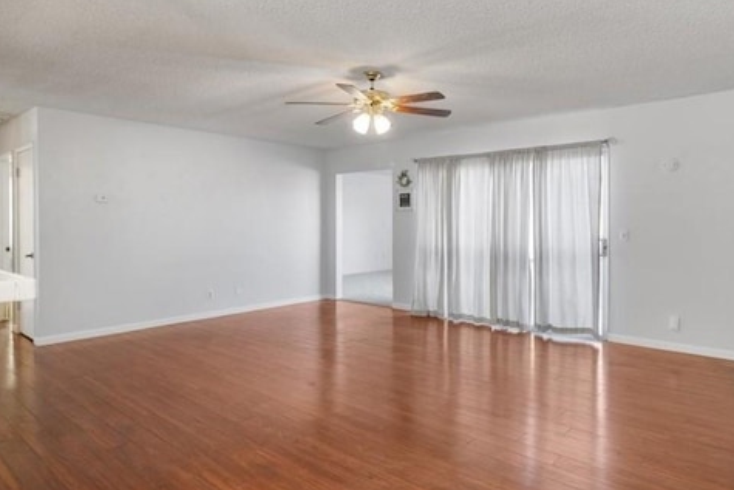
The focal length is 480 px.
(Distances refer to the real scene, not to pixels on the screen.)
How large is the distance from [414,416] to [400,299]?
12.6 feet

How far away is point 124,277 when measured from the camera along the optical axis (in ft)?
19.5

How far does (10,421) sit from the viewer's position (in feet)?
10.9

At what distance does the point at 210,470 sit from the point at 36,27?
9.57ft

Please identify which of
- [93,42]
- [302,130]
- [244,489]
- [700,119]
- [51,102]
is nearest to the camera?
[244,489]

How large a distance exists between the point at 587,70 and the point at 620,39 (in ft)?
2.13

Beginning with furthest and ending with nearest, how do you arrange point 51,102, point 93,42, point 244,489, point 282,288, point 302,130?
point 282,288
point 302,130
point 51,102
point 93,42
point 244,489

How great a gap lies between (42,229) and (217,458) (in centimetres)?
394

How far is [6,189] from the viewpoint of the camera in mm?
6292

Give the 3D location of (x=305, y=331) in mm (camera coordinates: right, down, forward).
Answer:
(-712, 1022, 5714)

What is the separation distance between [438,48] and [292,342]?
3.35 m

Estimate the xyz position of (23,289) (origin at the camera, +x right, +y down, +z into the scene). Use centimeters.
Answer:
(-108, 14, 160)

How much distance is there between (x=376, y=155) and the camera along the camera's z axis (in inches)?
285

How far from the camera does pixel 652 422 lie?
2.95m

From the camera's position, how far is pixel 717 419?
296cm

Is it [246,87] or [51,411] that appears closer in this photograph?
[51,411]

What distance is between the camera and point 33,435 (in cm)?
310

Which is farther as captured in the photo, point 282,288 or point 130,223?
point 282,288

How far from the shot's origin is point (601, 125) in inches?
194

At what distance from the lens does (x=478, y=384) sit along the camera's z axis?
376 cm

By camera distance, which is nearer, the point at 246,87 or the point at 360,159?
the point at 246,87

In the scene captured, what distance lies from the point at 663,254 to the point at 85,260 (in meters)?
6.24

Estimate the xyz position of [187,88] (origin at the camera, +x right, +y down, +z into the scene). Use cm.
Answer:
(-163, -144, 451)
